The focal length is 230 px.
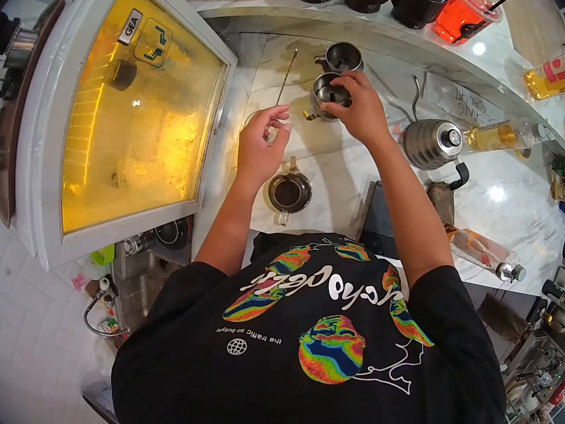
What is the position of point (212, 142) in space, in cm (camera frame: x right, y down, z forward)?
(-18.5, -18.4, 57.9)

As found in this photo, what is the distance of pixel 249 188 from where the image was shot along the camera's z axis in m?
0.381

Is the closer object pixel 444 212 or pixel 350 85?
pixel 350 85

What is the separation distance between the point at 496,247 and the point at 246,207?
59.8cm

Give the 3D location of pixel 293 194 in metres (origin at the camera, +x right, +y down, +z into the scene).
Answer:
(0.026, -0.043, 0.575)

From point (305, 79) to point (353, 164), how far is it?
10.19 inches

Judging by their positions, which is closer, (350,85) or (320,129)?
(350,85)

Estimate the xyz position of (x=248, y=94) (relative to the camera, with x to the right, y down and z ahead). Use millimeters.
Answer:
(-93, -316, 565)

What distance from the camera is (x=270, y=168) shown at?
0.379 m

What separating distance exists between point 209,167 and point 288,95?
28.4 cm

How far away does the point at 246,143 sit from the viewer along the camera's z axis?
0.365 meters

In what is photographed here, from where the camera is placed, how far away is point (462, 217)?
1.689 ft

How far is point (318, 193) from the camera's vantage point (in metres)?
0.579

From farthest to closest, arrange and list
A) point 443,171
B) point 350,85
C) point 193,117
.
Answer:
1. point 443,171
2. point 193,117
3. point 350,85

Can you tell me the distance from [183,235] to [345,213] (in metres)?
0.458

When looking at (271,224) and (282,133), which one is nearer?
(282,133)

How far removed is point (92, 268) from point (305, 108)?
96.0 centimetres

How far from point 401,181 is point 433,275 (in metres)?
0.155

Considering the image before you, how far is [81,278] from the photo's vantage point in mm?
638

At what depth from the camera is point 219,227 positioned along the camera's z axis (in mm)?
390

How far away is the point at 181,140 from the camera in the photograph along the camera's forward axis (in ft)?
1.461

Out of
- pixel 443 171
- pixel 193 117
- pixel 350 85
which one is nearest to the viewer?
pixel 350 85

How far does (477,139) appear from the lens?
0.449 metres
